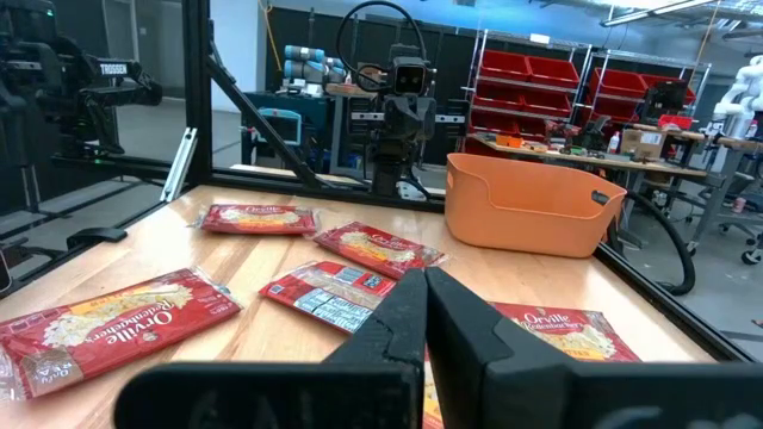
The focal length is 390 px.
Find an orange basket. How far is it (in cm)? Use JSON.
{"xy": [539, 224], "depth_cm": 58.4}
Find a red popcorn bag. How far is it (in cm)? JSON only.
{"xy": [69, 341], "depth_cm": 29.4}
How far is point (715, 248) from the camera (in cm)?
337.0
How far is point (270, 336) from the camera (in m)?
0.35
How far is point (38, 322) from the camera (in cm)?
31.0
